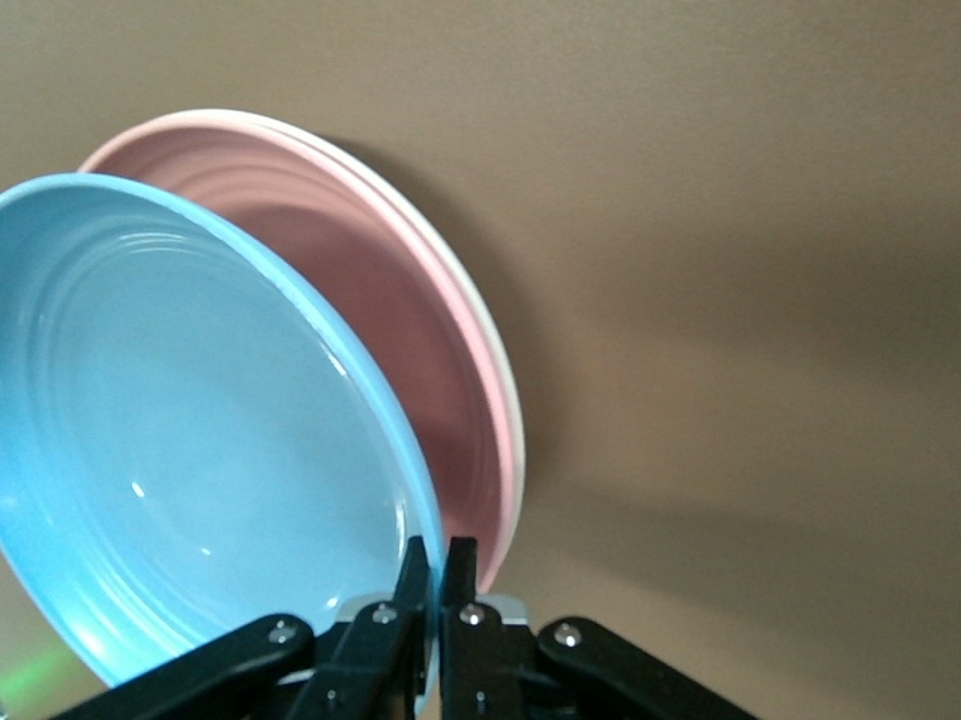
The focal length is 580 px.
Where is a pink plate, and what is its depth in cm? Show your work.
Position in the image: (407, 332)
Endpoints: (173, 112), (524, 477)
Size in the image = √((524 − 173)² + (477 − 112)²) = 506 px
True size ≈ 15.2 cm
Depth = focal length × true size / size in the image = 580 × 15.2 / 506 = 17.4 cm
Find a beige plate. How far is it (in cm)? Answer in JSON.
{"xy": [509, 393], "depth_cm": 17.1}
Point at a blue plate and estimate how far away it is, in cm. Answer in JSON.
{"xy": [197, 452], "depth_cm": 19.7}
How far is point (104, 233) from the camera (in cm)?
17.1
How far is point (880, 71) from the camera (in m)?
0.13
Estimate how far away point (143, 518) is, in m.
0.22
